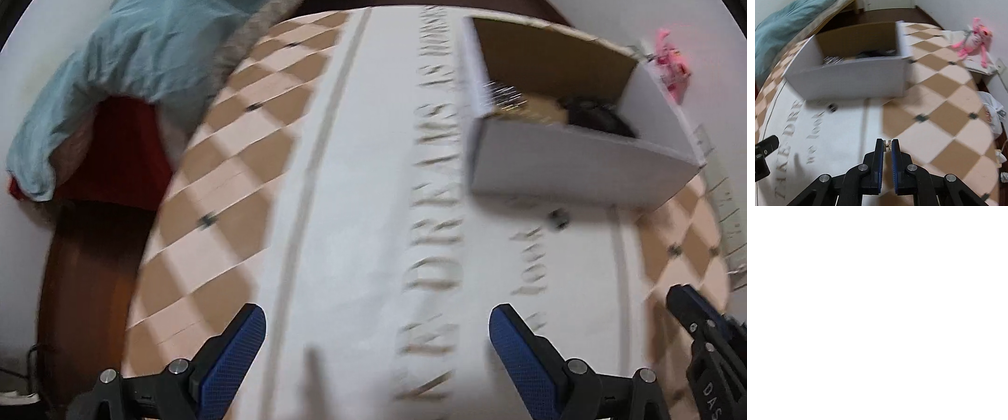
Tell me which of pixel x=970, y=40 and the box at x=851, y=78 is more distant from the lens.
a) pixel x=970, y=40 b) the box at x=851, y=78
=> a
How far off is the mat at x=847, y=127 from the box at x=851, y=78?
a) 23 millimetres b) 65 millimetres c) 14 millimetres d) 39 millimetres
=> b
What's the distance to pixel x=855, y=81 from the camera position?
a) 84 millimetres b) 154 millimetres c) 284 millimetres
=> b
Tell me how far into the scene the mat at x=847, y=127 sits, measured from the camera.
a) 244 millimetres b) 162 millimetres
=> b
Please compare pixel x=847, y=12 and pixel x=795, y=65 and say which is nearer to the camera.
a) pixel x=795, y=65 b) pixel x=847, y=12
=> a
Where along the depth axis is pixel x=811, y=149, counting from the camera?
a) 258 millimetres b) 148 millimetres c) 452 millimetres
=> b
